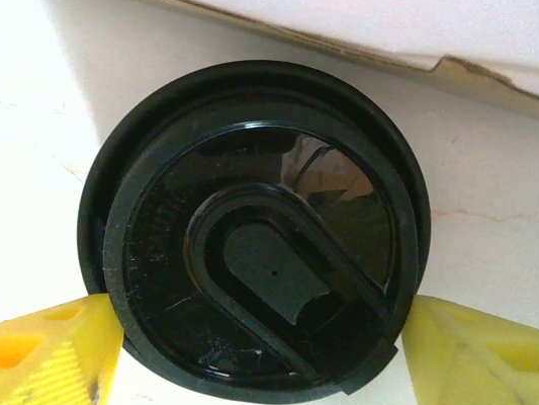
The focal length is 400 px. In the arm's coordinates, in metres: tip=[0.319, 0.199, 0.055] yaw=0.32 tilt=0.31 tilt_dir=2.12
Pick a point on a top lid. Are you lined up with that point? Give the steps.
Top lid: pixel (260, 255)
Going straight down, the gripper lands at: (263, 316)
Offset right in the picture ≈ 0.000 m
Offset up in the picture ≈ 0.018 m
Picture right, in the arm's axes = (cos(yaw), sin(yaw)) = (cos(0.32), sin(0.32)) = (0.949, 0.315)
Picture up, in the arm's axes = (-sin(yaw), cos(yaw)) = (-0.315, 0.949)
Move = offset right × picture right + offset up × picture up = 0.000 × (0.949, 0.315) + 0.018 × (-0.315, 0.949) = (-0.006, 0.017) m
New position = tip + move = (0.319, 0.199) + (-0.006, 0.017) = (0.313, 0.216) m
Length of the move = √((-0.006)² + 0.017²) = 0.018 m
Lined up (within 0.02 m)? 0.018 < 0.02, so yes
